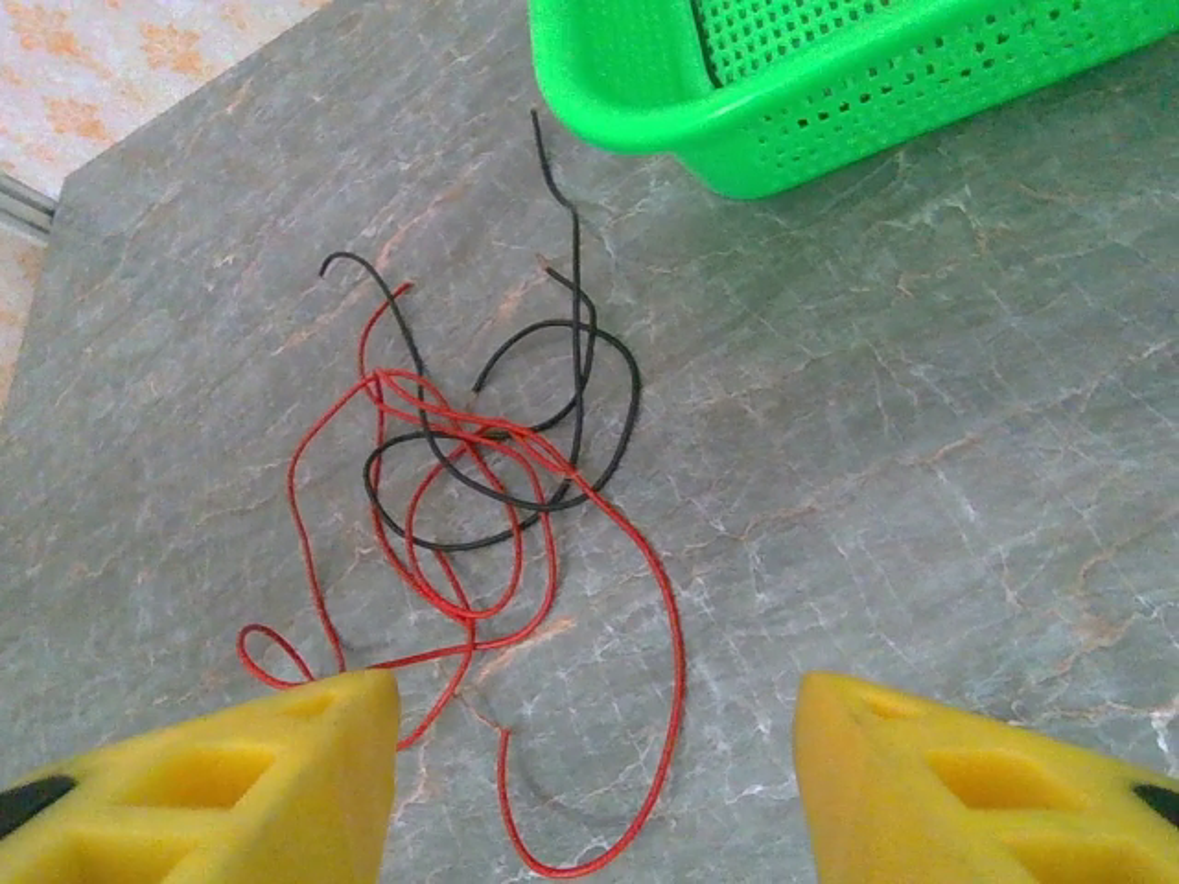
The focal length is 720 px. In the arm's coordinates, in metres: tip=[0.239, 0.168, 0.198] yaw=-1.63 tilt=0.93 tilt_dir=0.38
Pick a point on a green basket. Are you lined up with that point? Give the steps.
Green basket: pixel (767, 93)
Going straight down, the gripper lands at: (870, 703)
Error right in the picture ≈ 0.011 m (as if seen from straight overhead; perspective puts the point's pixel left of the landing spot)
Error up in the picture ≈ 0.176 m
Picture right, in the arm's axes = (cos(yaw), sin(yaw)) = (cos(-1.63), sin(-1.63)) = (-0.059, -0.998)
Picture up, in the arm's axes = (-sin(yaw), cos(yaw)) = (0.998, -0.059)
Move = error right × picture right + error up × picture up = 0.011 × (-0.059, -0.998) + 0.176 × (0.998, -0.059) = (0.175, -0.021) m
New position = tip + move = (0.239, 0.168) + (0.175, -0.021) = (0.414, 0.147) m
Distance to move = √(0.175² + (-0.021)²) = 0.176 m
Lined up (within 0.02 m)? 0.176 ≥ 0.02, so no
